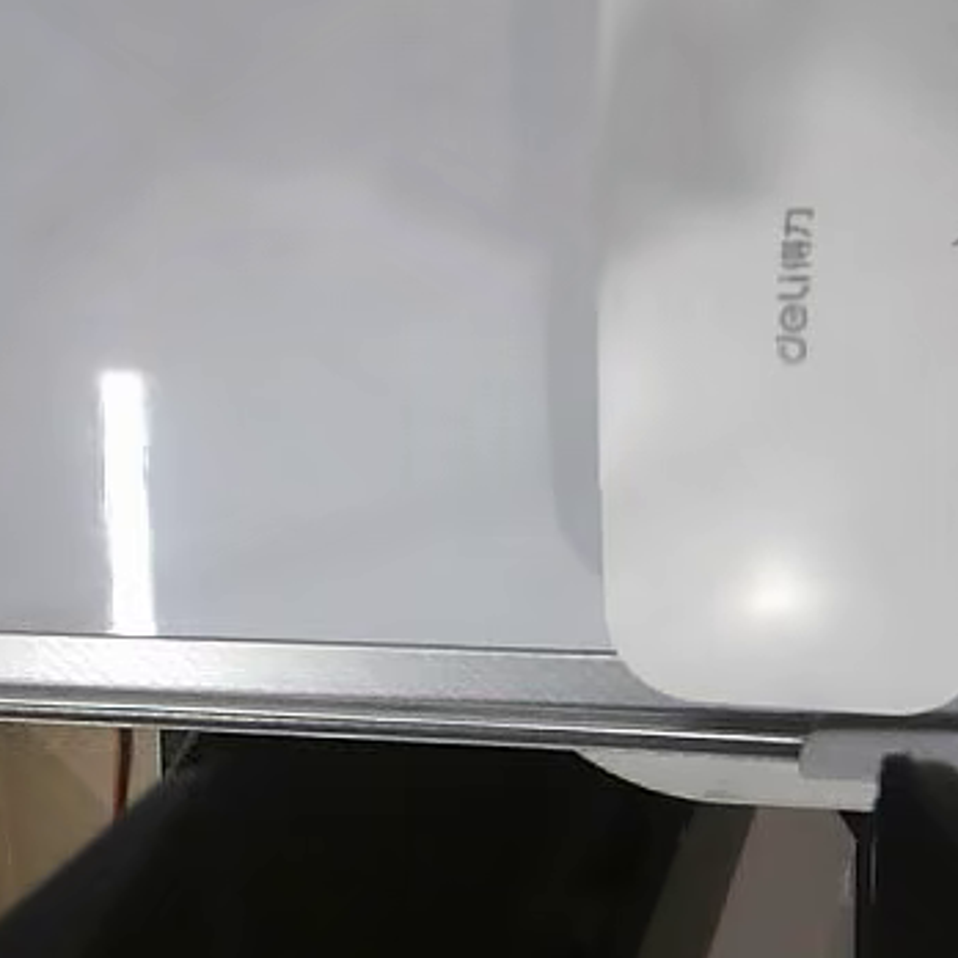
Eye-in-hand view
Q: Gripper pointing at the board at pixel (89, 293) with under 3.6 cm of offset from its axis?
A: no
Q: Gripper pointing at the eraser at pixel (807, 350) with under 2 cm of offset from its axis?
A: no
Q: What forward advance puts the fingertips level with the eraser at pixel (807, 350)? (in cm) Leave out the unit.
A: 9.5
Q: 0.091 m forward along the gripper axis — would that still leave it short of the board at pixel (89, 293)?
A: yes
